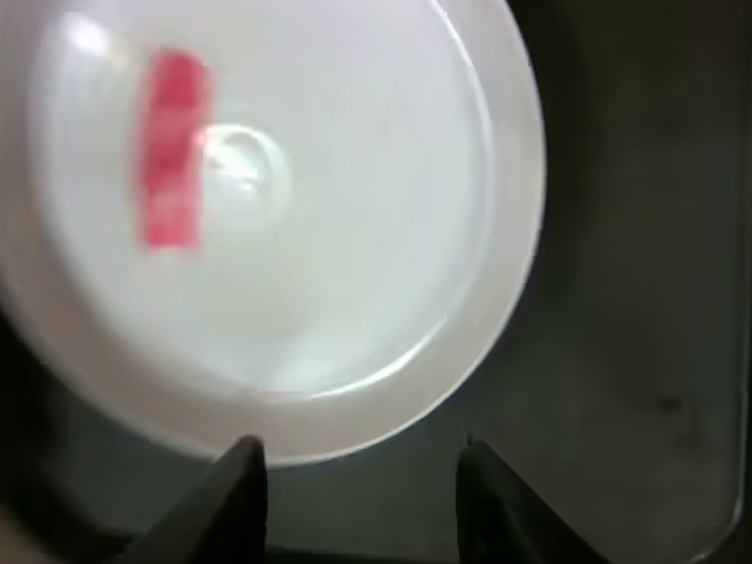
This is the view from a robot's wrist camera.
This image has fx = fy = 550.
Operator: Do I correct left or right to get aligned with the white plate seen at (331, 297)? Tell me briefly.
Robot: Left, as far as I can tell.
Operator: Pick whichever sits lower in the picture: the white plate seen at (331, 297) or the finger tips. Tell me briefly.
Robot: The finger tips are lower in the picture.
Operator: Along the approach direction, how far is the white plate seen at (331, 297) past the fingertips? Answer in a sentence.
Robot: That'd be 8.9 cm.
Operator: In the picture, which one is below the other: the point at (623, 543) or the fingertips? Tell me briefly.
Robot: The point at (623, 543) appears below the fingertips in the picture.
